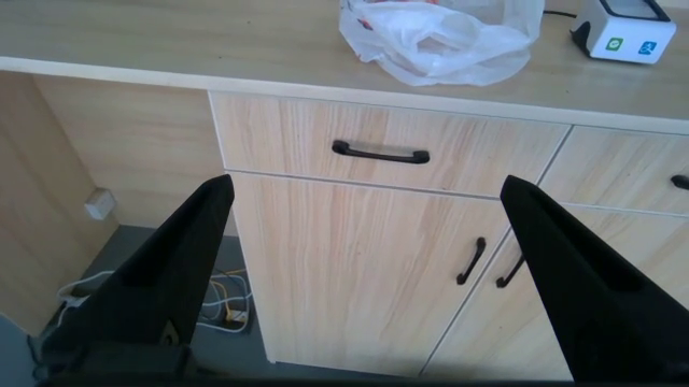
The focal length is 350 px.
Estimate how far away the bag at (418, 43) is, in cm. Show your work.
Physical span: about 20.8 cm
Edges: (349, 43), (531, 43)
Span in the image = 531 - 349 = 182 px
Distance = focal length * physical span / span in the image = 350 * 20.8 / 182 = 40.0 cm
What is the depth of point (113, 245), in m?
1.343
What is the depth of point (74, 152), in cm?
112.4
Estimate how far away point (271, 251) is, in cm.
63.8
